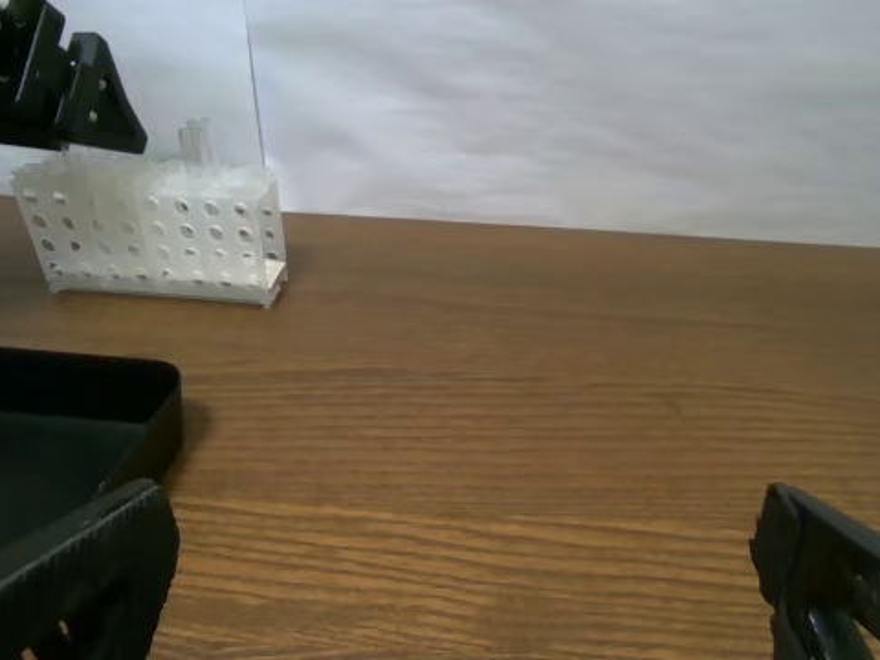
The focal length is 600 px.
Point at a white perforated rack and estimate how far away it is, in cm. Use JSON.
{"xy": [149, 228], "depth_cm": 43.8}
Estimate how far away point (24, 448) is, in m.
0.325
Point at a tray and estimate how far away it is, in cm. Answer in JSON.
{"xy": [19, 429], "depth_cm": 33.6}
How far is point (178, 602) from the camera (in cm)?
25.9
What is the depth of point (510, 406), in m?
0.381
